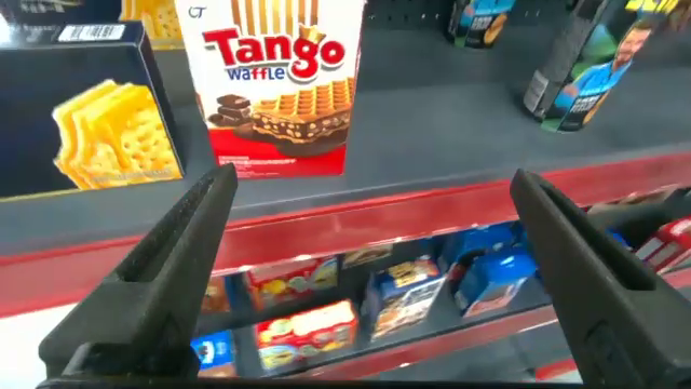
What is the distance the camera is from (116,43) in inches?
7.38

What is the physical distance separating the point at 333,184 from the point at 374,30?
301mm

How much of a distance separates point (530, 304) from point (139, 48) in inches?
30.19

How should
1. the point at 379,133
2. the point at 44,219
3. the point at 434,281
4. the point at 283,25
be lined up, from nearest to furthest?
the point at 283,25, the point at 44,219, the point at 379,133, the point at 434,281

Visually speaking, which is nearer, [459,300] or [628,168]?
[628,168]

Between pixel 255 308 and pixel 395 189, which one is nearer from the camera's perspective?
pixel 395 189

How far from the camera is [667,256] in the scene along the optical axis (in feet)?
2.406

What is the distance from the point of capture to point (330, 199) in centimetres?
26.9

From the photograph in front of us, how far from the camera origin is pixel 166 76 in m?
0.356

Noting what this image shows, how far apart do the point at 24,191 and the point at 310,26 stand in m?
0.229

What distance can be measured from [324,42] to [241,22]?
44 mm

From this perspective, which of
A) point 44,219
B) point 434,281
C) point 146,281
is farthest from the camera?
point 434,281

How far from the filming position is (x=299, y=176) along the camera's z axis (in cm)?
27.7

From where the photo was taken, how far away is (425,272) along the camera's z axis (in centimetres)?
52.1

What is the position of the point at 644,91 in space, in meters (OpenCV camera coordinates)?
(0.374, -0.133, 0.444)

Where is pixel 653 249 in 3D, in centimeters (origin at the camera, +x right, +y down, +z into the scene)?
(65.1, 10.9, 74.6)

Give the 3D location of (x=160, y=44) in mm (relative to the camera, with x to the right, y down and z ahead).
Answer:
(-206, -169, 389)

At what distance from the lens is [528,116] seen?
373mm

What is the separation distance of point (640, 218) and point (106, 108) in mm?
1169

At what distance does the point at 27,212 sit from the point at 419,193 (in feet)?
0.918

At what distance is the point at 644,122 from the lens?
0.388 meters

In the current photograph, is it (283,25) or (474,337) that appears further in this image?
(474,337)

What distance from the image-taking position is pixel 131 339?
0.065 meters
